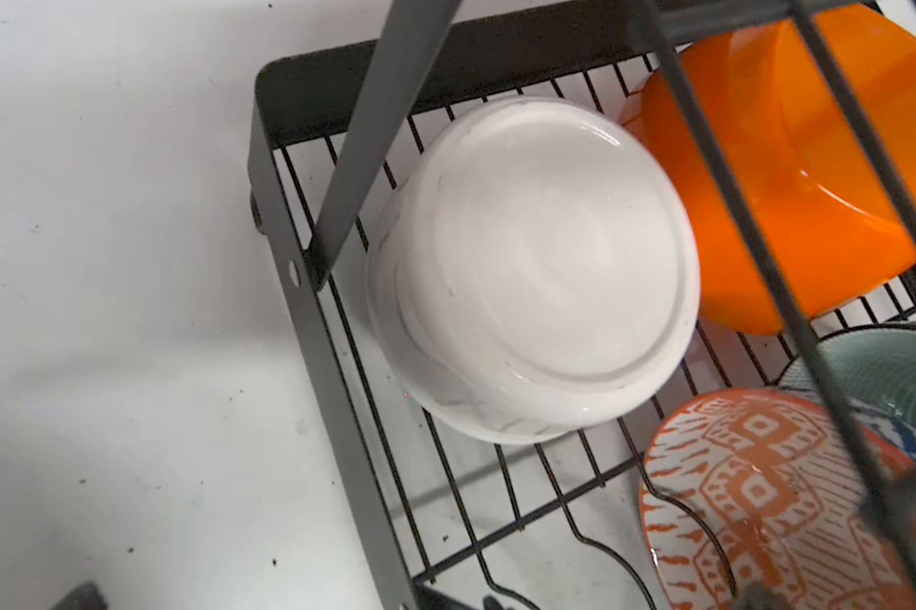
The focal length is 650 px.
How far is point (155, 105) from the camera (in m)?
0.26
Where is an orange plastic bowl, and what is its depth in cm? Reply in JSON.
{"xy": [824, 214], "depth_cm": 21.0}
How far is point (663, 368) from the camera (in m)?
0.20
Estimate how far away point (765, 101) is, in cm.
21.4
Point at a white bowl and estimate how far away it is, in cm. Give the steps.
Position in the image: (536, 258)
Edges: (470, 114), (587, 425)
Size in pixels = √((587 - 470)² + (425 - 114)²) = 332 px
Physical size ≈ 9.5 cm
Distance = focal length × physical size / size in pixels = 650 × 9.5 / 332 = 18.6 cm
